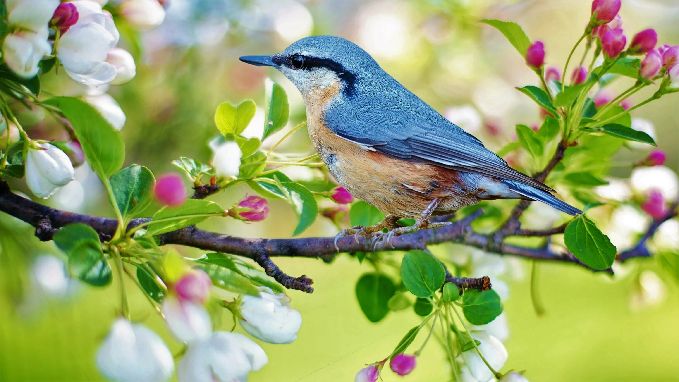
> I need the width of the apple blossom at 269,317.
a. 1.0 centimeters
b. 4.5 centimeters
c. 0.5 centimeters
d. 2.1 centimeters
d. 2.1 centimeters
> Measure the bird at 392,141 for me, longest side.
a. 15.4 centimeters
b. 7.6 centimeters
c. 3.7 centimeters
a. 15.4 centimeters
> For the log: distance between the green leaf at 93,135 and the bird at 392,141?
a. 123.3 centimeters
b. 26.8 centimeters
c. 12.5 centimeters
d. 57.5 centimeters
c. 12.5 centimeters
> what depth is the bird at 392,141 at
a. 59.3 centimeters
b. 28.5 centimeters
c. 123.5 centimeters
b. 28.5 centimeters
